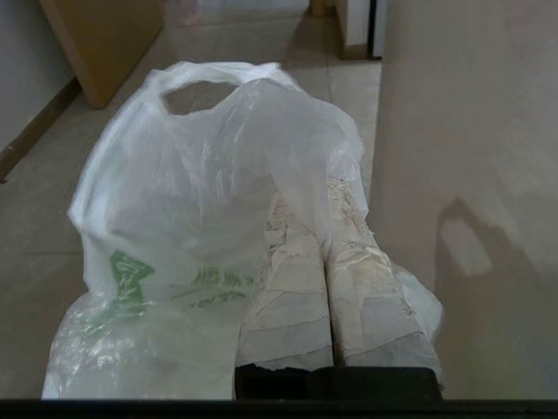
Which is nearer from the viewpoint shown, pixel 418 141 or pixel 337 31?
pixel 418 141

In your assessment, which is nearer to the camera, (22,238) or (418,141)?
(418,141)

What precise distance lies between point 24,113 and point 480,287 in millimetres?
1723

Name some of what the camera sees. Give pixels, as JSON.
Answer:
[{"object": "trash bag", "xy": [188, 191]}]

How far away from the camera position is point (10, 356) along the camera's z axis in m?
0.858

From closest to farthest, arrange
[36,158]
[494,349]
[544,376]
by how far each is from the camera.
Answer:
1. [544,376]
2. [494,349]
3. [36,158]

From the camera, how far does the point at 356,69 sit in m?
1.733

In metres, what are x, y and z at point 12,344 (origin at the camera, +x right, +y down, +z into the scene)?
(-0.627, 0.318, 0.879)

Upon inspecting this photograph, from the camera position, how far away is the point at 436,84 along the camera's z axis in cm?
35.4

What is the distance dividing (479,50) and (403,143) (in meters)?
0.251

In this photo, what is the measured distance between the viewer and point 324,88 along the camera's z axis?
163.1 cm

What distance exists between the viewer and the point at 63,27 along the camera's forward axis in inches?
55.95

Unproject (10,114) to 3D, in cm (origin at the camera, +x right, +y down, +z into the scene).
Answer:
(-101.0, -35.8, 141.4)

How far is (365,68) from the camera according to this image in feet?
5.686

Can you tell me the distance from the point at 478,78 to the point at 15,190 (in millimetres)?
1484

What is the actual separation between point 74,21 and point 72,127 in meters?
0.412

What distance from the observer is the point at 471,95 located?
27.4cm

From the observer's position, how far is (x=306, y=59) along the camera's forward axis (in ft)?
6.085
